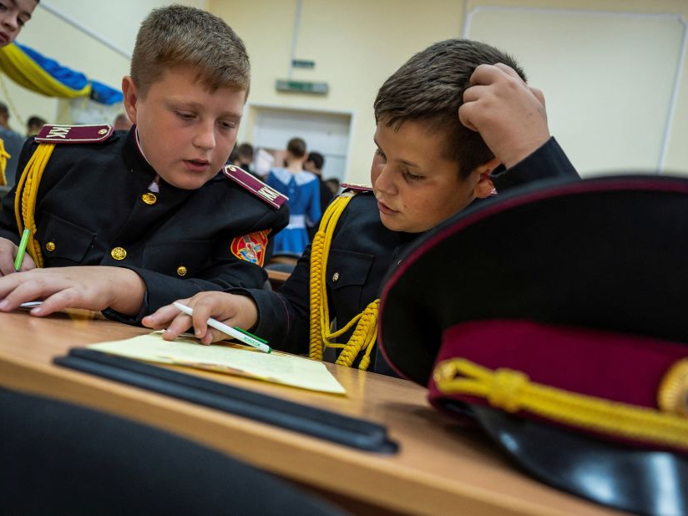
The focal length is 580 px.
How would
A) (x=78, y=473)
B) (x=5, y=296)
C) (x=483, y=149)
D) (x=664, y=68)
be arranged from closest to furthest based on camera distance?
(x=78, y=473), (x=5, y=296), (x=483, y=149), (x=664, y=68)

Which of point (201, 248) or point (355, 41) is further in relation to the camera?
point (355, 41)

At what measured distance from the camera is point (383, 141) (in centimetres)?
95

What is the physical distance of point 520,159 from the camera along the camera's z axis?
72 cm

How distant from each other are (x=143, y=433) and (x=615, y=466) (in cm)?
28

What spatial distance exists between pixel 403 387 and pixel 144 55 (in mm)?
835

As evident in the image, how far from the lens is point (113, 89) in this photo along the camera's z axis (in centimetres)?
555

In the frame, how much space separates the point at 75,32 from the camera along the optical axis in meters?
5.33

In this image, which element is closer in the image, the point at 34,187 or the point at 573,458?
the point at 573,458

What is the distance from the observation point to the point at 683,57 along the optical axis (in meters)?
5.73

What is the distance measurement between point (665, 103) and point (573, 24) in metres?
1.22

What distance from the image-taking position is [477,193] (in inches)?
39.2

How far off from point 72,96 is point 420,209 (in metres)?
4.96

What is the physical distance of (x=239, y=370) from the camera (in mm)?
536

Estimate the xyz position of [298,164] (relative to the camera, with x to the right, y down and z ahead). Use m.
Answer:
(-0.43, -0.88, 5.45)

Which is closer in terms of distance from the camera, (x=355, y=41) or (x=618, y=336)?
(x=618, y=336)

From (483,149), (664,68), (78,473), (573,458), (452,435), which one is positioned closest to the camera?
(78,473)

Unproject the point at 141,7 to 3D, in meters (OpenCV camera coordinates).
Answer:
(-2.18, -2.69, 6.19)

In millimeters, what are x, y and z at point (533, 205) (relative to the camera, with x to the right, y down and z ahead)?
(134, -37, 411)

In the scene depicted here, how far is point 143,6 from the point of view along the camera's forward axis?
20.4ft

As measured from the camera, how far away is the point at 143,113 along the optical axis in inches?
44.4

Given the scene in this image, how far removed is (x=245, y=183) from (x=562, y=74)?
18.6 feet

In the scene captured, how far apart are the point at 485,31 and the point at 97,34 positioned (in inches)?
157
